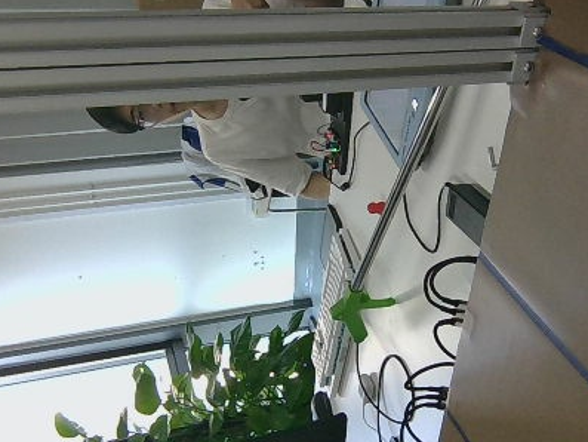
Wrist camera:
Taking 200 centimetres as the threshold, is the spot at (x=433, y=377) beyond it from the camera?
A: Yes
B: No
B: No
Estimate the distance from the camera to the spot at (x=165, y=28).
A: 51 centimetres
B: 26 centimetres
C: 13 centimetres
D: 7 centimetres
A: 51 centimetres
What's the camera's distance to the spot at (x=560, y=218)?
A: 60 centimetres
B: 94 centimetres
A: 60 centimetres
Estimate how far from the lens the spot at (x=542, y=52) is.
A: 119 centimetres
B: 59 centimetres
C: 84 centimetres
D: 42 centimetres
B: 59 centimetres
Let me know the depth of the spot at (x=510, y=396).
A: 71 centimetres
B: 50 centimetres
A: 71 centimetres
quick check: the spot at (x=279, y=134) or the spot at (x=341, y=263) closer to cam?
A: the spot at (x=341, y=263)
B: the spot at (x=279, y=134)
A: the spot at (x=341, y=263)
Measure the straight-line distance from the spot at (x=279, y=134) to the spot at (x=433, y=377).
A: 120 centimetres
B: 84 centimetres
B: 84 centimetres
